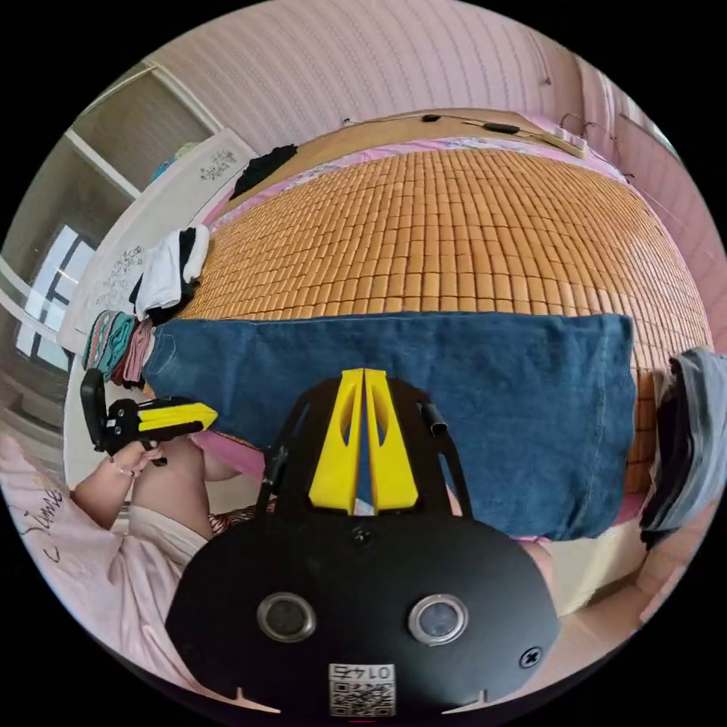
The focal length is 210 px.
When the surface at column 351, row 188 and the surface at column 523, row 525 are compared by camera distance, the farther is the surface at column 351, row 188.
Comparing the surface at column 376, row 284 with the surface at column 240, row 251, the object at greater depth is the surface at column 240, row 251.
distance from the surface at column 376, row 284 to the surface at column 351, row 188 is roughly 385 mm
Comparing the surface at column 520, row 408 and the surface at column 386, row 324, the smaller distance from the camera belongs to the surface at column 520, row 408.
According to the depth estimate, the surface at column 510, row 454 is 171 mm from the camera.
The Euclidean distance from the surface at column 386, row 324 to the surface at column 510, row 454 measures 197 mm.
